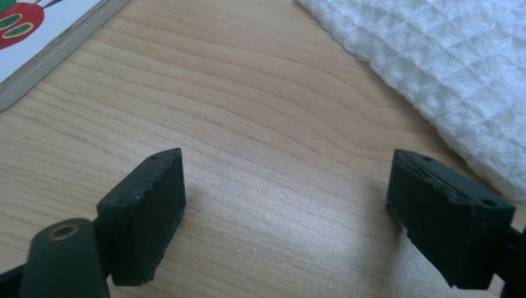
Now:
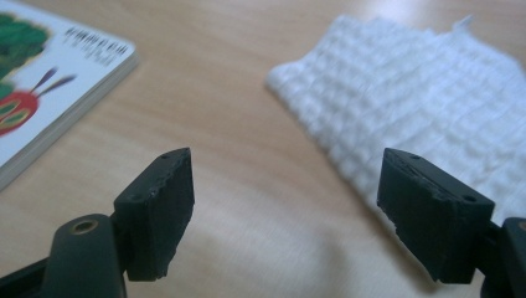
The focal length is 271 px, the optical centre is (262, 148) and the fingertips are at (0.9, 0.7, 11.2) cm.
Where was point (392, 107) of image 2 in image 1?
[449, 6]
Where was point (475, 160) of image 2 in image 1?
out of view
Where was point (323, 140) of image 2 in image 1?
[362, 54]
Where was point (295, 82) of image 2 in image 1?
out of view
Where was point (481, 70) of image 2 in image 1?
out of view
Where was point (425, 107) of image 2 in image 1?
[486, 10]
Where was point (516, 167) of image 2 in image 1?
out of view
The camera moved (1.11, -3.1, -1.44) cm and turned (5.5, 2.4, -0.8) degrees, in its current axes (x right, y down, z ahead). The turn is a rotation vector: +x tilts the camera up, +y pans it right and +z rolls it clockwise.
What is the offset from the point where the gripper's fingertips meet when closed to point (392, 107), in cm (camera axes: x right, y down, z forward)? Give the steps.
Match in image 1: (449, 6)
Lens distortion: small
Without the rotation = (449, 6) rotated by (-5.5, -2.4, 0.8) degrees = (427, 43)
Parallax in y = 43 - 107 = -64 px
Pixels from centre = 43 - 148 = -105 px
Depth = (focal length * move down - pixels from centre * move ahead) / parallax = (271 * (-3.1) - (-105) * (-1.44)) / (-64) = (-840.1 - 151.2) / (-64) = -991.3 / (-64) = 15.5 cm
Right of the camera = (x - centre x) * depth / focal length = (392 - 262) * 15.5 / 271 = 7.4 cm
Down from the camera = (y - centre y) * depth / focal length = (107 - 148) * 15.5 / 271 = -2.3 cm
From the fingertips = (right, down, depth) - fingertips = (7.4, -2.3, 15.5) - (0.9, 0.7, 11.2) = (6.5, -3.0, 4.3) cm
Between the fingers? no
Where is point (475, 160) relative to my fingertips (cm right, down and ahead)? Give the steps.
Match in image 1: out of view, so can't triangulate
Depth by eye ~ 14.7 cm
Right of the camera ~ 11.7 cm
Down from the camera ~ 0.7 cm
From the fingertips = (right, down, depth) - fingertips = (11.7, 0.7, 14.7) - (0.9, 0.7, 11.2) = (10.8, 0.0, 3.5) cm
Between the fingers? no
